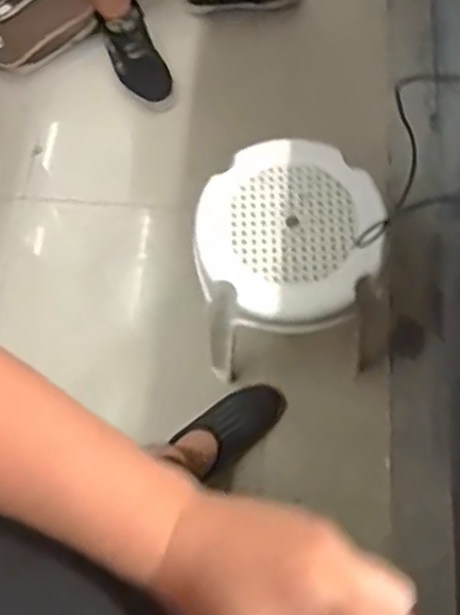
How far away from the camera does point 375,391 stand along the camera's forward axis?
1477mm

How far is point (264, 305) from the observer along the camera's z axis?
1.098 m

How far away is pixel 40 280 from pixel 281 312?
0.602 m

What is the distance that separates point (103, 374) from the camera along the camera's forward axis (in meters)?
1.395

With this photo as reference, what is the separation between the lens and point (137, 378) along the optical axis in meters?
1.401

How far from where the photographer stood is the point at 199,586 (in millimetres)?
407

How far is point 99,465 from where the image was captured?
42.6cm

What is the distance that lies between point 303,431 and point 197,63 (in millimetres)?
924

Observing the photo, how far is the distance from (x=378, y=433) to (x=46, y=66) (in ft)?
3.869

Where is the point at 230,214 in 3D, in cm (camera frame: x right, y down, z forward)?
(0.1, -15.3, 114.8)

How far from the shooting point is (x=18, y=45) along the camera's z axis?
173.2cm

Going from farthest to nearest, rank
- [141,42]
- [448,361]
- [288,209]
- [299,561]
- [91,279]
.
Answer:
1. [141,42]
2. [91,279]
3. [288,209]
4. [448,361]
5. [299,561]

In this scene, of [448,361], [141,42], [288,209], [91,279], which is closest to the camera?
[448,361]

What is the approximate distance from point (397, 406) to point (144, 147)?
85.2cm

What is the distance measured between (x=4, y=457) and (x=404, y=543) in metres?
1.196

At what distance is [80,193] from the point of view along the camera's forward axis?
1.735 m

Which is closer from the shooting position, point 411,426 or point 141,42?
point 411,426

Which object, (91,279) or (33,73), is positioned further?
(33,73)

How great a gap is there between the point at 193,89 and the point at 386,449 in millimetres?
965

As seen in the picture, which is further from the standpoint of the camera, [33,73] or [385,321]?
[33,73]

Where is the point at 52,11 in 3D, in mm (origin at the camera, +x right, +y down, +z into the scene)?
(-445, -740, 1726)

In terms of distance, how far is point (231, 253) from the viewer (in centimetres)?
113.4

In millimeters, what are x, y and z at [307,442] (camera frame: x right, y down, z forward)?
(165, 275, 1513)
